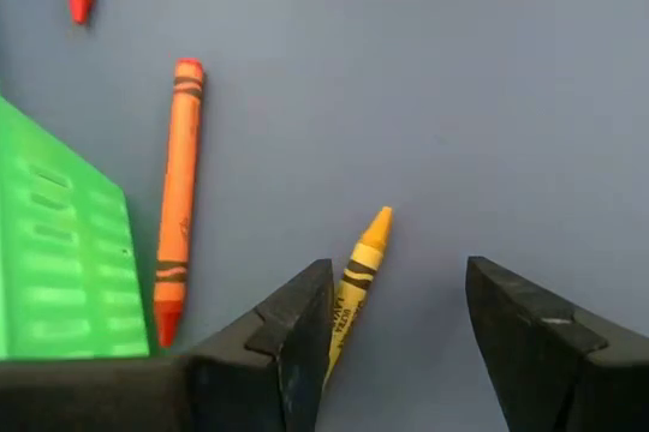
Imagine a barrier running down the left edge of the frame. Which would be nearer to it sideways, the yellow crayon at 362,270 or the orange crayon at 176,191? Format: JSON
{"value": "the orange crayon"}
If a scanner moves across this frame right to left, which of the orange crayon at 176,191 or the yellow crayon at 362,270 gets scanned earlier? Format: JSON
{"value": "the yellow crayon"}
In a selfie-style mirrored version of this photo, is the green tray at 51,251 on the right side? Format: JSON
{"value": "yes"}
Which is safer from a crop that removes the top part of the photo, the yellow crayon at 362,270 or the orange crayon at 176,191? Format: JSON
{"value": "the yellow crayon"}
